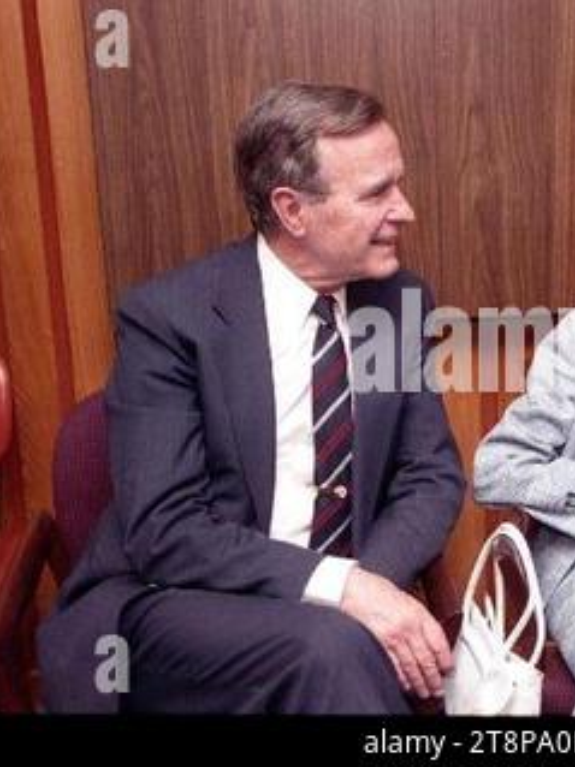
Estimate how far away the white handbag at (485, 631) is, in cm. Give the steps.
Edges: (504, 522), (491, 716)
Real size ≈ 34.6 cm
Size in the image = √((504 − 491)² + (716 − 522)²) = 194 px
Focal length ≈ 1340 px
Distance from the camera = focal length × real size / size in the image = 1340 × 34.6 / 194 = 239.0 cm
